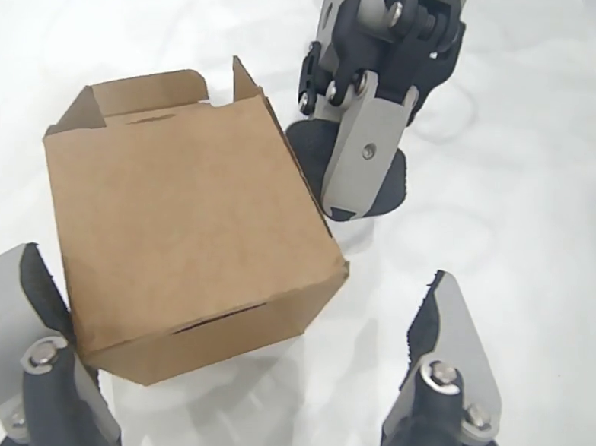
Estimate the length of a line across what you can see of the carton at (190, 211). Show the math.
Physical size ~ 7.6 cm
Endpoints: (61, 255), (302, 174)
Size in the image = sqrt((302 - 61)**2 + (255 - 174)**2) = 254 px
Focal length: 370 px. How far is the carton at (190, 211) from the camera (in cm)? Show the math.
Depth = focal length * physical size / size in the image = 370 * 7.6 / 254 = 11.1 cm
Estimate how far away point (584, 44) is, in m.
0.321
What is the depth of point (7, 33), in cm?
26.4
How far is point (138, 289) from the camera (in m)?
0.101
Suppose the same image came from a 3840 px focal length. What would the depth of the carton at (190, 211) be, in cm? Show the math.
Depth = focal length * physical size / size in the image = 3840 * 7.6 / 254 = 114.9 cm
